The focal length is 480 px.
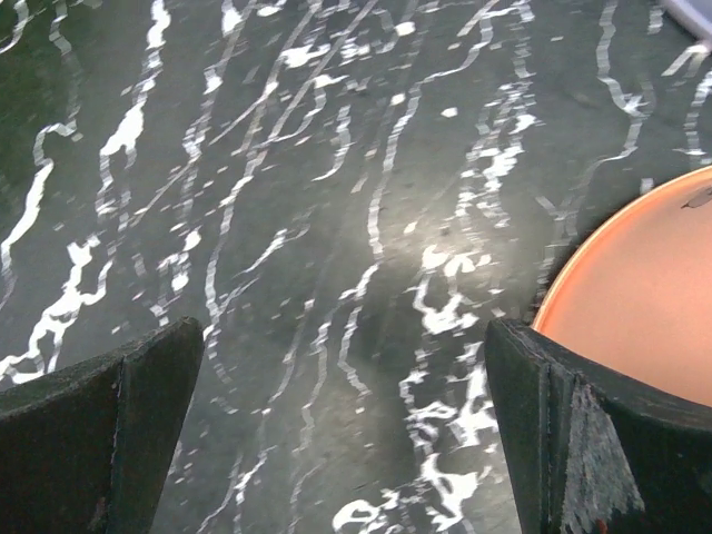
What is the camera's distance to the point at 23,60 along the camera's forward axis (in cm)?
26.4

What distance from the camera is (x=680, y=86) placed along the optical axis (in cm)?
22.9

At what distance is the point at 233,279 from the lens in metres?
0.249

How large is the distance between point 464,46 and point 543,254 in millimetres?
111

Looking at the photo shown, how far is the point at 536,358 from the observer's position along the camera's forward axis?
107 millimetres

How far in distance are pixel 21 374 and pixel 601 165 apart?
1.047 feet

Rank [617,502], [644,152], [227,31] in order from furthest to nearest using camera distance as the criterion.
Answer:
[227,31]
[644,152]
[617,502]

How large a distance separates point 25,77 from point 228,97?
0.376ft

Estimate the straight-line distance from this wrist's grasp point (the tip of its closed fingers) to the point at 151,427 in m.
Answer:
0.060

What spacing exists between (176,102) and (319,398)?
0.171m

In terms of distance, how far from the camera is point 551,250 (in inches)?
9.19

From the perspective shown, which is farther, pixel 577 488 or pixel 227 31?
pixel 227 31

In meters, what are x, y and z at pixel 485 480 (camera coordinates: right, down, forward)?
(0.064, 0.105, 0.234)

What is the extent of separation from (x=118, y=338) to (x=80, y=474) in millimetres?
188

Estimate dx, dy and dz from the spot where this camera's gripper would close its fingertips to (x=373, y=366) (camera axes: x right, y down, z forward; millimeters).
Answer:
(13, 31, 92)

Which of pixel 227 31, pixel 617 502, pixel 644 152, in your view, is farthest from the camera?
pixel 227 31

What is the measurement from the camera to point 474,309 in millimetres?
237

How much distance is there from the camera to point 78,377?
0.306ft

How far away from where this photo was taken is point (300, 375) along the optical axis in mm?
245

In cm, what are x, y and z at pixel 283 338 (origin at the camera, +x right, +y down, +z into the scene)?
(-3.7, 3.6, 24.6)

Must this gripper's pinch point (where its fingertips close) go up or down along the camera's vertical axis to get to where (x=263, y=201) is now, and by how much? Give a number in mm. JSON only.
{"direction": "up", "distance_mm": 52}

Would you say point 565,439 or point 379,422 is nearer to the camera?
point 565,439

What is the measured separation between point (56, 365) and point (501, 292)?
23.6 cm

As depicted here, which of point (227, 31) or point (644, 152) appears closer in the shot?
point (644, 152)

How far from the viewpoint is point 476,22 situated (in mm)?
240

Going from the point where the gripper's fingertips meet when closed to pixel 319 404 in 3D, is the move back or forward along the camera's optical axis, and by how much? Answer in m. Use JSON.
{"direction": "forward", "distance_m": 0.094}

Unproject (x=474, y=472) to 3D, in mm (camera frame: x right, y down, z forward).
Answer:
(58, 101, 235)
